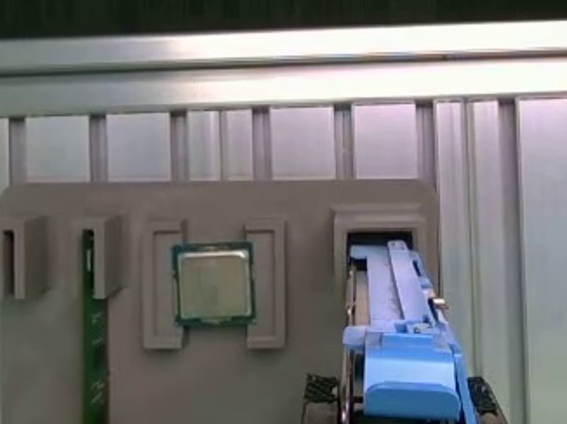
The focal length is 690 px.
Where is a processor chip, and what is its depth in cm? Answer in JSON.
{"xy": [216, 284], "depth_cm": 31.1}
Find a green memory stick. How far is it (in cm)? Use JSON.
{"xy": [93, 358], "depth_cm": 30.6}
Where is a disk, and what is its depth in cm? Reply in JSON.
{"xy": [409, 393], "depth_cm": 12.5}
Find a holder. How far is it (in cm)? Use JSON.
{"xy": [303, 207], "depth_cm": 32.3}
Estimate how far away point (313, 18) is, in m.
1.157
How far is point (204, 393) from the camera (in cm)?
31.9
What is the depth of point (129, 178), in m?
0.330
